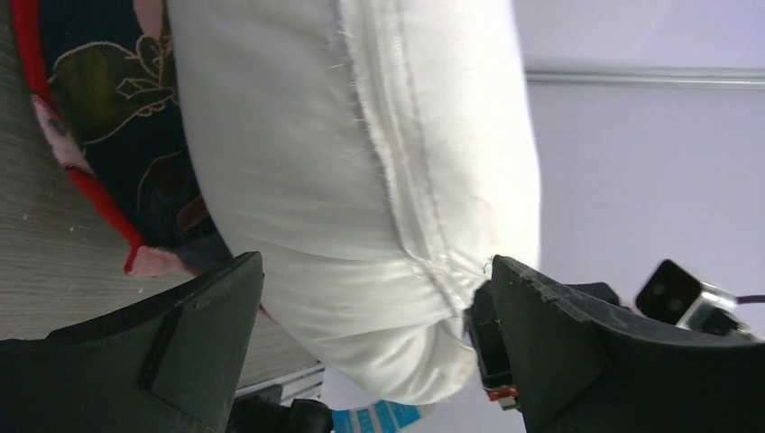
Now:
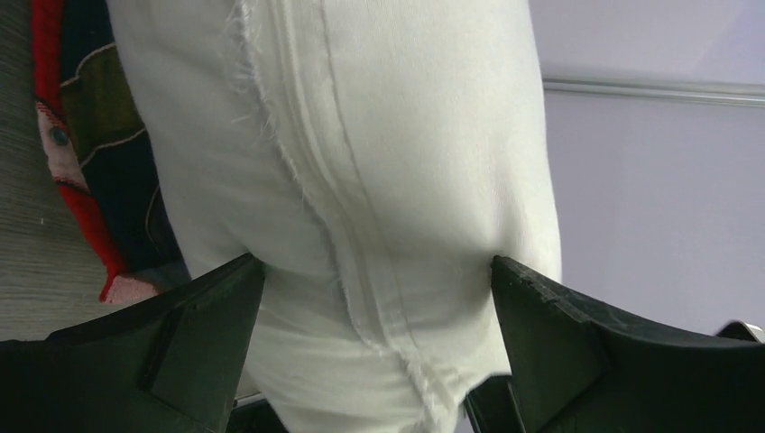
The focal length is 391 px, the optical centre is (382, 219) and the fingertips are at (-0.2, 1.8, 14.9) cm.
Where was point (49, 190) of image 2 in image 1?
[32, 187]
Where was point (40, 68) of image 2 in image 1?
[29, 63]
